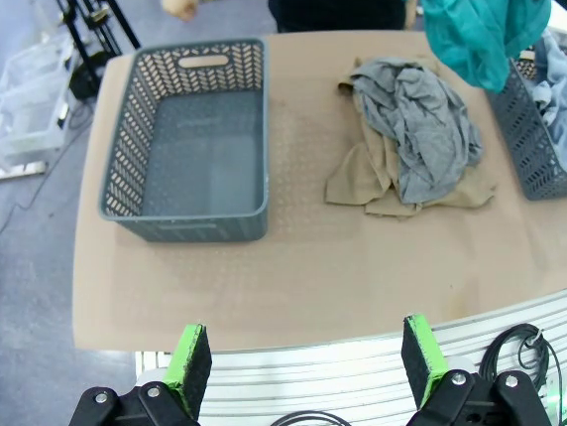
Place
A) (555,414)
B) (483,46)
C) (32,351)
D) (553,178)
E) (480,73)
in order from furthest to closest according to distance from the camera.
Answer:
1. (32,351)
2. (555,414)
3. (553,178)
4. (480,73)
5. (483,46)

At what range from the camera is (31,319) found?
131.0 cm

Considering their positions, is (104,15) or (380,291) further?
(104,15)

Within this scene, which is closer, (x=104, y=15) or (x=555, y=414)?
(x=555, y=414)

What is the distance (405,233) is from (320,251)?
13.7 centimetres

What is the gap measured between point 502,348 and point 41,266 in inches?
69.52

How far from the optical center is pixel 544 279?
0.50m

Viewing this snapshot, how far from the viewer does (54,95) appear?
5.638 ft

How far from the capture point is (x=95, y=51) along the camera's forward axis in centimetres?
187.4

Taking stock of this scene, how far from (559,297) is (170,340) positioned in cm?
78.5

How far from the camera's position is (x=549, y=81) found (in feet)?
1.58

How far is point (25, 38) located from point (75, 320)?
273.1 cm

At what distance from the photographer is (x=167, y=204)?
22.00 inches

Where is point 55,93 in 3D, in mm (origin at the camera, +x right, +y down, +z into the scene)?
(-1331, -687, 1719)

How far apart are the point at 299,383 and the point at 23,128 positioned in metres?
2.04

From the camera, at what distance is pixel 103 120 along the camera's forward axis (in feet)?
2.06

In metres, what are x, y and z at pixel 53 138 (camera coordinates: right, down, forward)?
(-1.197, -0.382, 1.576)

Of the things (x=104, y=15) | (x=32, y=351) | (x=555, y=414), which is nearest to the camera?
(x=555, y=414)

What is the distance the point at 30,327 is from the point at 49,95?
1.29 metres

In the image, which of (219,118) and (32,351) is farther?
(32,351)

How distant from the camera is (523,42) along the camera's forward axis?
30.0cm

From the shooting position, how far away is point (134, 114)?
1.711ft

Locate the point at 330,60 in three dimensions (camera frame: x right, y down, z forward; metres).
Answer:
(0.092, -0.301, 0.662)
